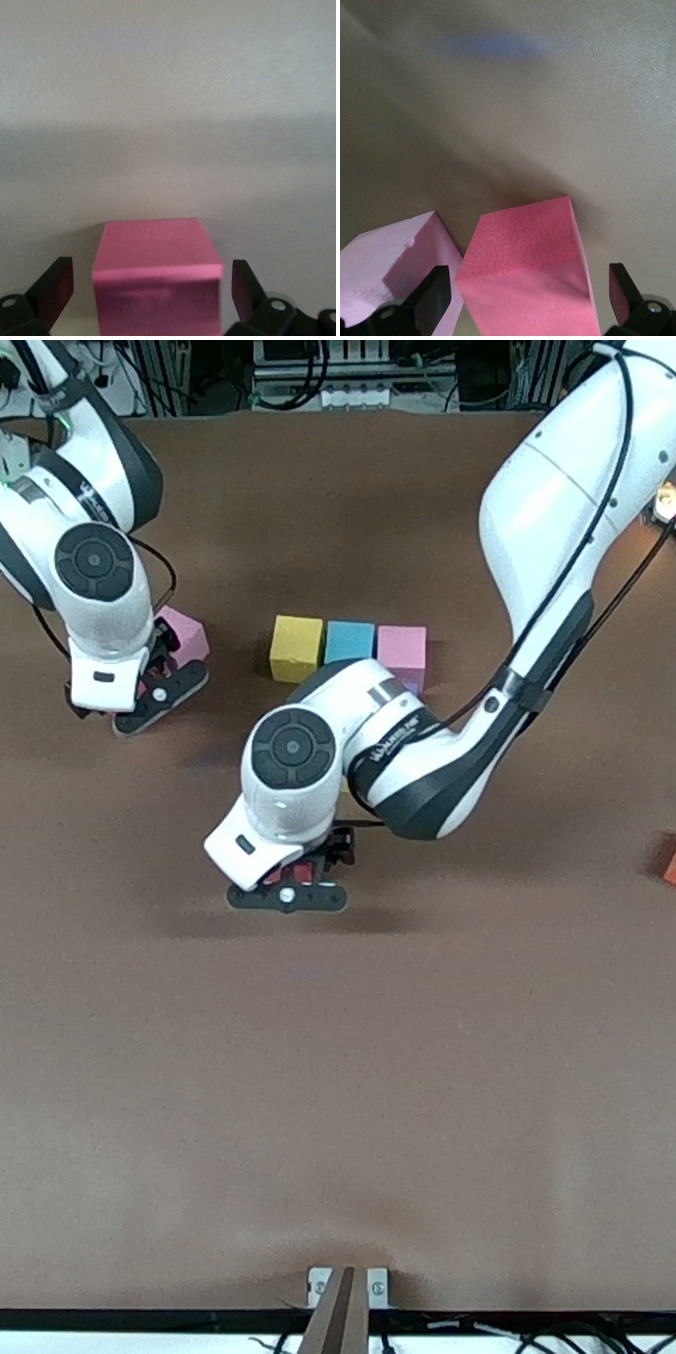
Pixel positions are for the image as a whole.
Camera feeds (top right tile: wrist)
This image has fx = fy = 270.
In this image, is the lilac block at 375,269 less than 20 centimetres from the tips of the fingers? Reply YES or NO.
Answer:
YES
